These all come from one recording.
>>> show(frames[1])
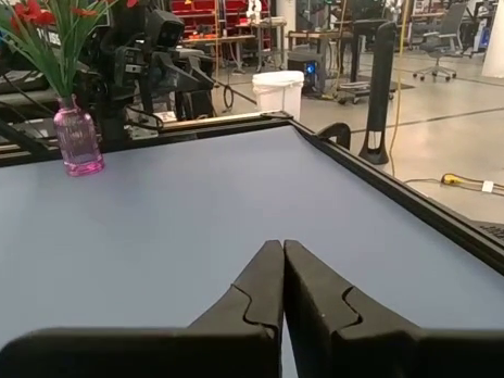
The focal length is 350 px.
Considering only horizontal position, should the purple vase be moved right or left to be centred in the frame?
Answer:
right
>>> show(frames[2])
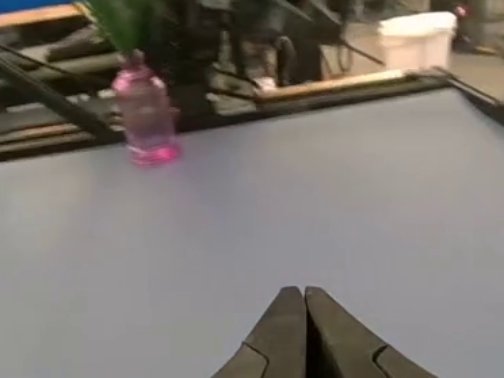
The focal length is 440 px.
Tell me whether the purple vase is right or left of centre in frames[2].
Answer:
left
